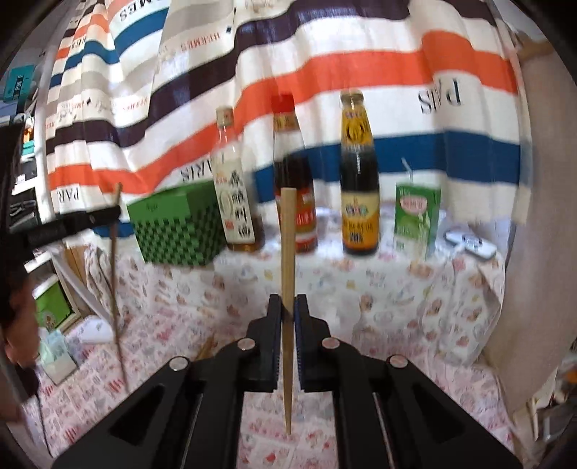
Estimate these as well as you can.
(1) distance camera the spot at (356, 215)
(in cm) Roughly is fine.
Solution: 30 cm
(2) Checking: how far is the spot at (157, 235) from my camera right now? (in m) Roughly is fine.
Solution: 0.36 m
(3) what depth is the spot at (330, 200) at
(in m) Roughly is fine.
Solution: 0.35 m
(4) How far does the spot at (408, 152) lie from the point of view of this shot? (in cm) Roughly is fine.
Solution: 28 cm
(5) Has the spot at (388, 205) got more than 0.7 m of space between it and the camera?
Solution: no
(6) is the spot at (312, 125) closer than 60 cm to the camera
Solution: yes
